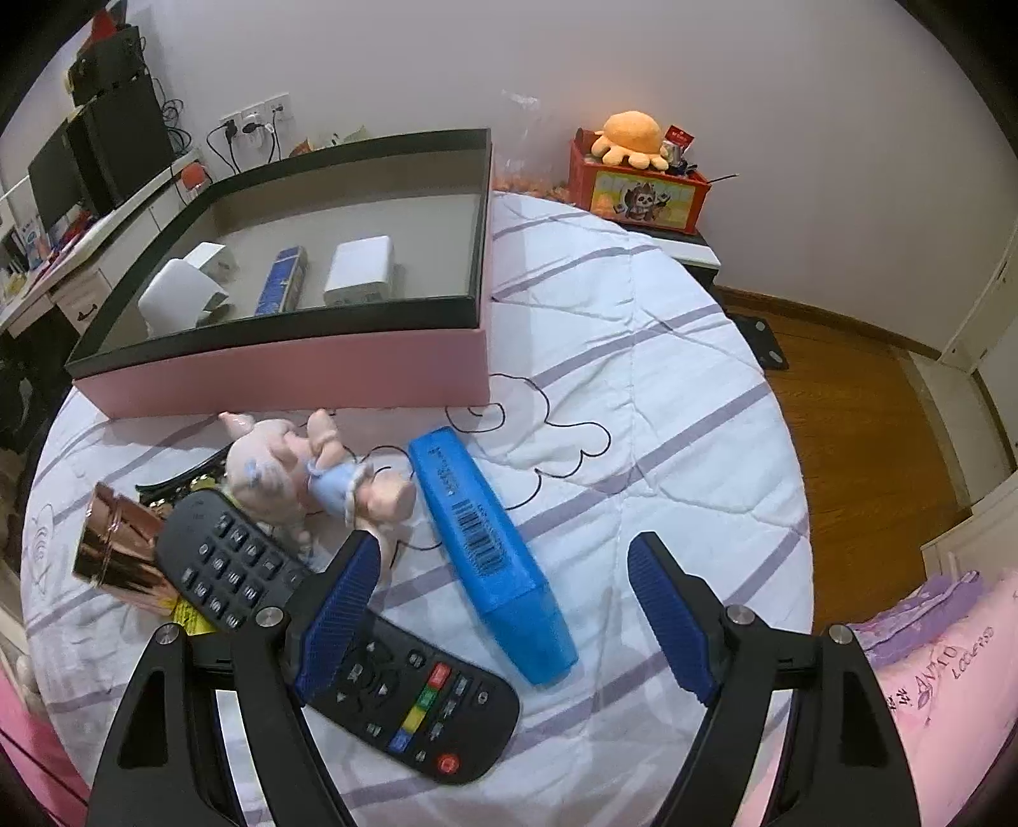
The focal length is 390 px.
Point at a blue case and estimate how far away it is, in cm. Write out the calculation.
Location: (490, 554)
Edge pixels: (457, 576), (522, 540)
Span in the image = √((522 − 457)² + (576 − 540)²) = 74 px
Real span ≈ 2.5 cm
Depth = focal length × real span ÷ span in the image = 390 × 2.5 ÷ 74 = 13.2 cm
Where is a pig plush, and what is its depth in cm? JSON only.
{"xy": [287, 471], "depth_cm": 11.9}
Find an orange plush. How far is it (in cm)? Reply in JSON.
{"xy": [633, 138], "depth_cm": 66.7}
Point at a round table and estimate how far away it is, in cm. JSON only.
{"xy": [669, 382], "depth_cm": 17.8}
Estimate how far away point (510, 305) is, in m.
0.207
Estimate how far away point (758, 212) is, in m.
0.936
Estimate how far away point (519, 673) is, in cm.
11.6
